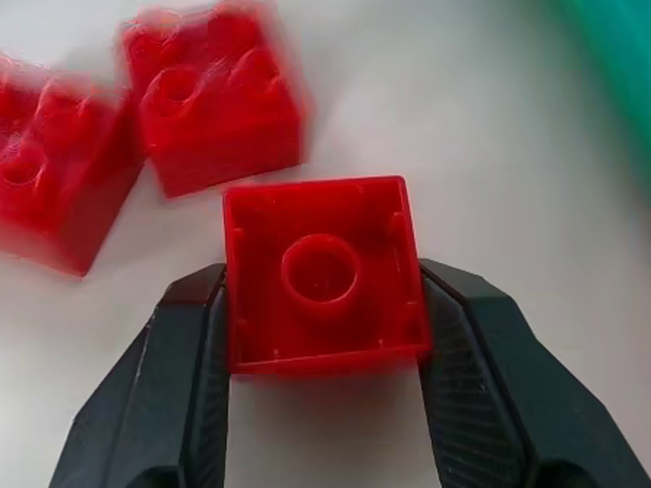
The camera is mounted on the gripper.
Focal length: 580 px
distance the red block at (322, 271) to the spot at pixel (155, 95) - 46 millimetres
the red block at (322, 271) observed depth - 93 millimetres
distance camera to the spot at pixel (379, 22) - 138 millimetres
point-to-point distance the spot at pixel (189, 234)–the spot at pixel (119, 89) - 43 millimetres
